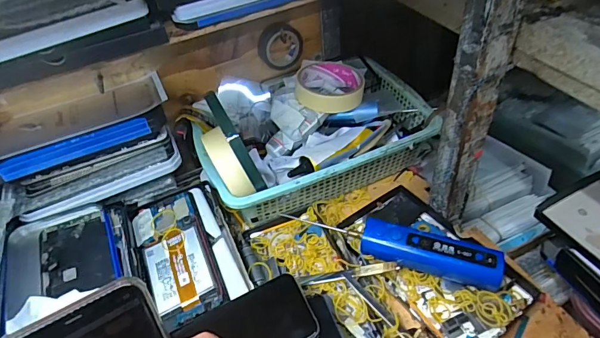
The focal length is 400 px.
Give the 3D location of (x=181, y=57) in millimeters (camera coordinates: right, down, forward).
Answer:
(-140, -131, 473)

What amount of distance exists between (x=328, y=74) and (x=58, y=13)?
312mm

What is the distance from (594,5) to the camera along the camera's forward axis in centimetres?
29.5

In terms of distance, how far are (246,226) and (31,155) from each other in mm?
224

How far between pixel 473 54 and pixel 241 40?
0.286 m

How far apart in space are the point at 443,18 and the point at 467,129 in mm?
105

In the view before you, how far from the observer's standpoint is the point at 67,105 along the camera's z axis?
42.9 centimetres

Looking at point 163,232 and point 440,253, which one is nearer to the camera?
point 440,253

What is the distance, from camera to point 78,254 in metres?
0.398

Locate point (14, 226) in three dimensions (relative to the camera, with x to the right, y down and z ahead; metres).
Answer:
(-0.294, 0.059, 0.412)

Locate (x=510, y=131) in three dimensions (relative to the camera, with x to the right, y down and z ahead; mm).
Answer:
(363, -65, 693)

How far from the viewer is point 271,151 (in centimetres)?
48.6

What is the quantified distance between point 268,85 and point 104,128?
0.220 m

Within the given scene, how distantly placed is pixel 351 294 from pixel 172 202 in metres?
0.223

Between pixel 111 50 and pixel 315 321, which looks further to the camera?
pixel 111 50

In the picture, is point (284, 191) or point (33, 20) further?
point (284, 191)

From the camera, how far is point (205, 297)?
37.9 cm

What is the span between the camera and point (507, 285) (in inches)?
15.14

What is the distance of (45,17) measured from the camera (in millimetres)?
319

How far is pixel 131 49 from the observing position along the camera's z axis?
1.236ft

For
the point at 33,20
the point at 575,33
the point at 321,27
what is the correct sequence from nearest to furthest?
the point at 575,33 → the point at 33,20 → the point at 321,27

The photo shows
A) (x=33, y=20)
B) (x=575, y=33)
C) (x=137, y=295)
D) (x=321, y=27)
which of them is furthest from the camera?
(x=321, y=27)

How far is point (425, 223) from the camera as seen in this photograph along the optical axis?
444 mm
